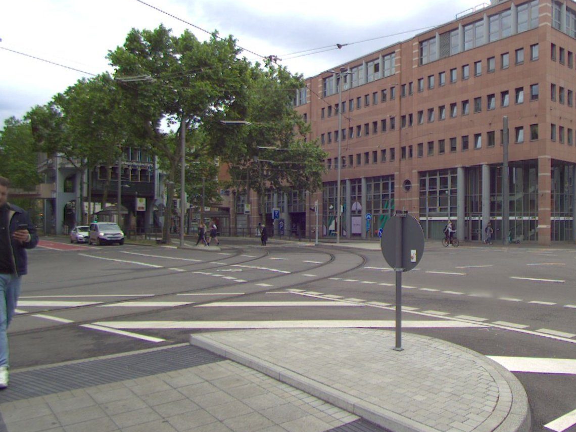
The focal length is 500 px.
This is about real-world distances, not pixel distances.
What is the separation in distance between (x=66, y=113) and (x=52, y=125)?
6.50ft

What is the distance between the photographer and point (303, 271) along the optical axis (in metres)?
14.7

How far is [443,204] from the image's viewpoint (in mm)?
46595

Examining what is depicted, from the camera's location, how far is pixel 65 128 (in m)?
55.2

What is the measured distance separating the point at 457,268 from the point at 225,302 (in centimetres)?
856

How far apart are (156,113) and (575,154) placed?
34098mm

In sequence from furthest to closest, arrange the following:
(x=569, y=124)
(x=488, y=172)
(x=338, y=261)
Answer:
1. (x=488, y=172)
2. (x=569, y=124)
3. (x=338, y=261)

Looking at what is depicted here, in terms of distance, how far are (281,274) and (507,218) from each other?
1496 inches

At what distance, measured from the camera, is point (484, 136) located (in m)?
42.1

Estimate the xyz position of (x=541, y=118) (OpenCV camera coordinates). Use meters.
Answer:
(20.21, -7.52, 37.42)

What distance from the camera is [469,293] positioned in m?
9.47

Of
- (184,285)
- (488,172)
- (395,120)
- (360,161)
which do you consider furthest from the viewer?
(360,161)

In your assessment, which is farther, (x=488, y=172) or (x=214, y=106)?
(x=488, y=172)

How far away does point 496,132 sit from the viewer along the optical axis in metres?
41.0

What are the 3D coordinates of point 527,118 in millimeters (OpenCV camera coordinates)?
(19575, -7665, 38488)

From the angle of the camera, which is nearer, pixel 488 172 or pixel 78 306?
pixel 78 306

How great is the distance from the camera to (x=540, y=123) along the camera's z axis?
123ft

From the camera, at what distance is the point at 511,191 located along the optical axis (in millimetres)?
44044

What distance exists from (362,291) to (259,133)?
4295 cm

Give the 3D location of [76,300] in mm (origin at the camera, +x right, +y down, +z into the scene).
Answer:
(-3753, 1474, 9617)

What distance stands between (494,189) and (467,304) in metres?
37.9

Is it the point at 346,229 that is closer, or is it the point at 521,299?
the point at 521,299

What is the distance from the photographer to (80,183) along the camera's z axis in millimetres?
69753
